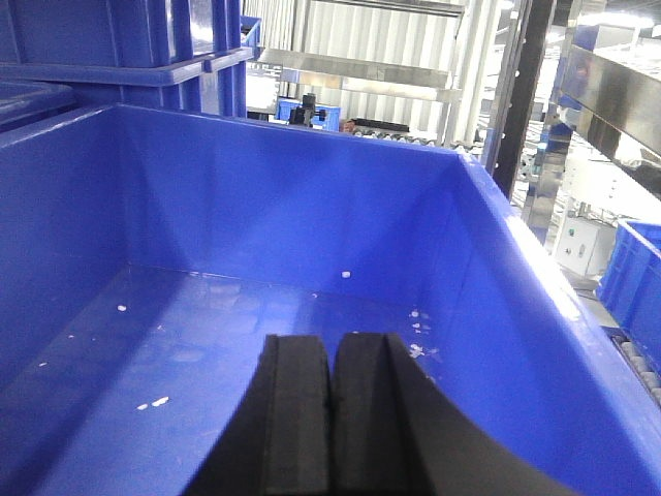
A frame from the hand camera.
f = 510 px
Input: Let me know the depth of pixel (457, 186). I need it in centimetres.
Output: about 43.2 centimetres
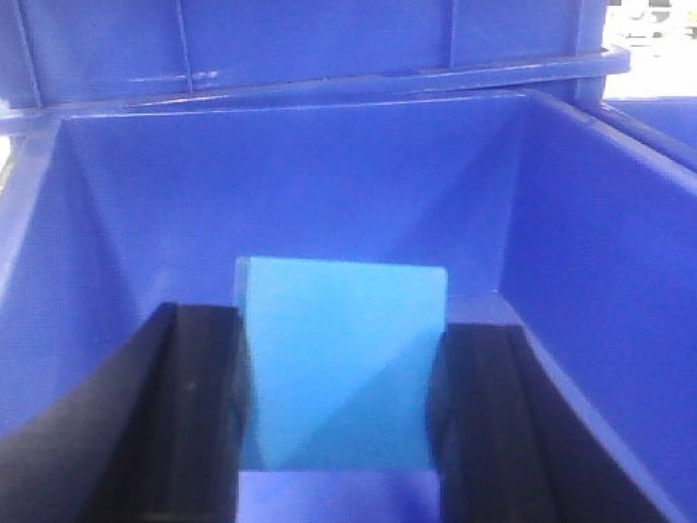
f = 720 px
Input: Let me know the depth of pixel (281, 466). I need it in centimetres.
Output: about 11.7 centimetres
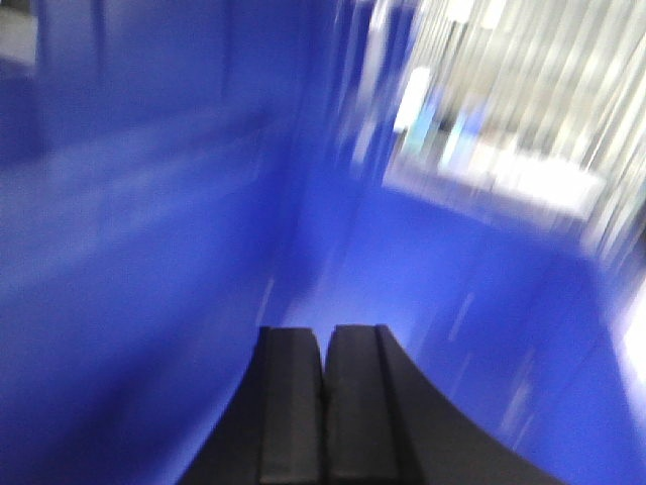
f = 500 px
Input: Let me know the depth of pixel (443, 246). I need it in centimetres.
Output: about 51.2 centimetres
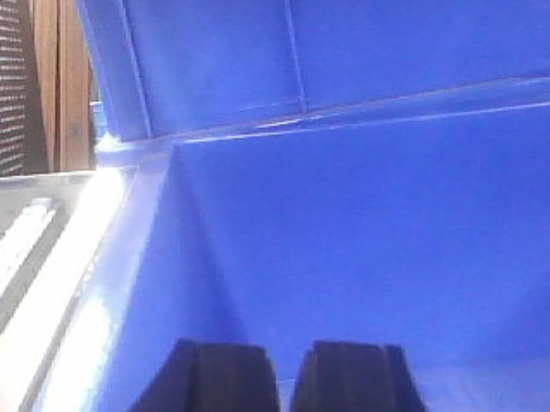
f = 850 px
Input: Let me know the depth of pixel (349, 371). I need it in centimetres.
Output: about 11.0 centimetres
